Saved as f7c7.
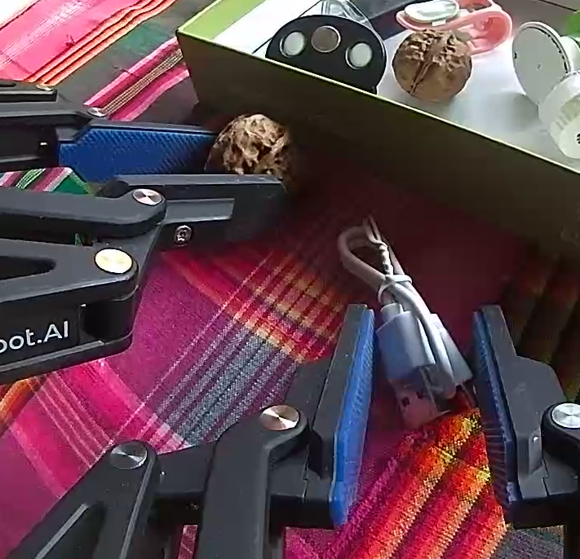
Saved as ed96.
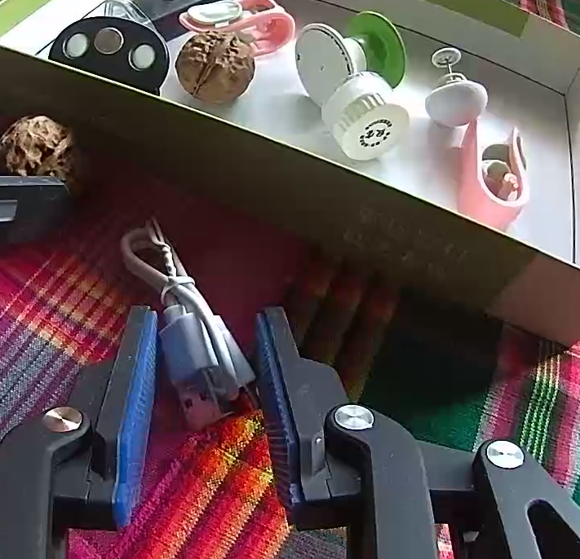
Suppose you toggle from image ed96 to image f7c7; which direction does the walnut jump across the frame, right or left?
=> Right
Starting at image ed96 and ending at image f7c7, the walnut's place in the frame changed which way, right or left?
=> Right
